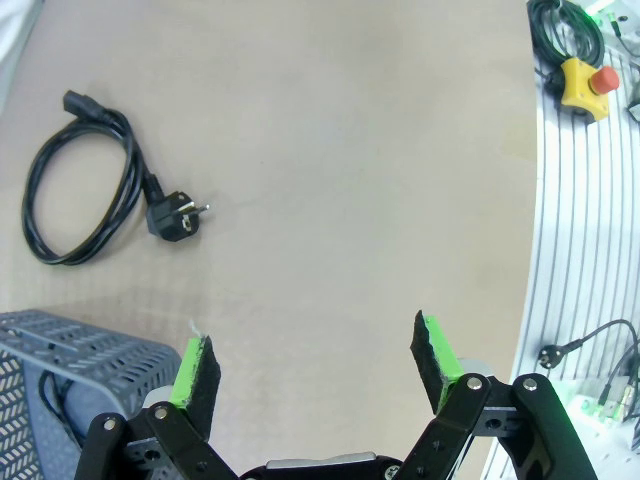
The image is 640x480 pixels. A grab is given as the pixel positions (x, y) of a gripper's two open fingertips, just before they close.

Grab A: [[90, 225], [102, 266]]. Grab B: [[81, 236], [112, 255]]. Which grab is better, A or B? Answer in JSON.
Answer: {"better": "A", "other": "off_balance"}

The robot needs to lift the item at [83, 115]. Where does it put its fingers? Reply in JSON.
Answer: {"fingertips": [[108, 200], [133, 235]]}

